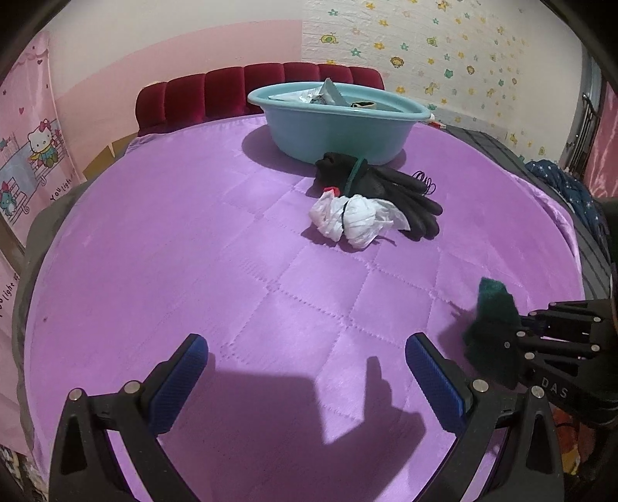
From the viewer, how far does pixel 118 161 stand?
1.049ft

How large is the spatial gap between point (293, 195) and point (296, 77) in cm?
99.0

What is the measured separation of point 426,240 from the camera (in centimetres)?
21.4

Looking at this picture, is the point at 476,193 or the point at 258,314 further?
the point at 476,193

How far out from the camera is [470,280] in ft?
0.601

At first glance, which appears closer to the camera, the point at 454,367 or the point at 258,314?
the point at 454,367

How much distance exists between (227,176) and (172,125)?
0.871 metres

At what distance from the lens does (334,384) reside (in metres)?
0.133

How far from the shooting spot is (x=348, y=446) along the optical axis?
0.106m

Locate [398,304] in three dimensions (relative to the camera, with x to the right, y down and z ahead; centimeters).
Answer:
(7.2, 2.9, 17.0)

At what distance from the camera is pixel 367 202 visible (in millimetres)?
184

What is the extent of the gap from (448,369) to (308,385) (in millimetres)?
86

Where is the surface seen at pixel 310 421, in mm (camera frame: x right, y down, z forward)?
(3, 90, 117)

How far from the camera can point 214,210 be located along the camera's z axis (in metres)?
0.230

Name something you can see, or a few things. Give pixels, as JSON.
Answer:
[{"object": "grey striped bed", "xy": [498, 151]}]

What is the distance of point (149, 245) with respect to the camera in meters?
0.196

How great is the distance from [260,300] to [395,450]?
0.138 meters

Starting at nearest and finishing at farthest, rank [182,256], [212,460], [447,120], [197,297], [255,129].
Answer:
[212,460]
[197,297]
[182,256]
[255,129]
[447,120]
